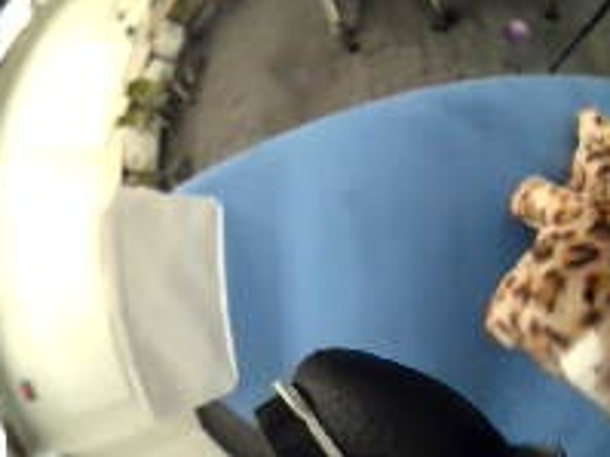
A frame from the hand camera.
Taking the spot at (173, 289) as the closer one, how much farther is the spot at (449, 26), in cm? Answer: Taking the spot at (173, 289) as the reference, the spot at (449, 26) is farther away by 40.1 centimetres.
Taking the spot at (510, 351) as the closer one, how much farther is the spot at (191, 249), in cm? Answer: Taking the spot at (510, 351) as the reference, the spot at (191, 249) is farther away by 17.8 centimetres.
Taking the spot at (136, 191) as the closer one, how much farther is the spot at (271, 378), in cm? Answer: Taking the spot at (136, 191) as the reference, the spot at (271, 378) is farther away by 4.5 centimetres.
Measure the straight-line distance from the spot at (271, 378) to the spot at (136, 191). [cm] Answer: Going straight from the spot at (271, 378) to the spot at (136, 191) covers 32.0 centimetres.
From the camera, how far is the spot at (145, 391), in cm? Answer: The estimated depth of the spot at (145, 391) from the camera is 24.7 centimetres.
what's the real distance the spot at (449, 26) to the spot at (510, 351)
[cm] Answer: The spot at (449, 26) and the spot at (510, 351) are 121.4 centimetres apart.
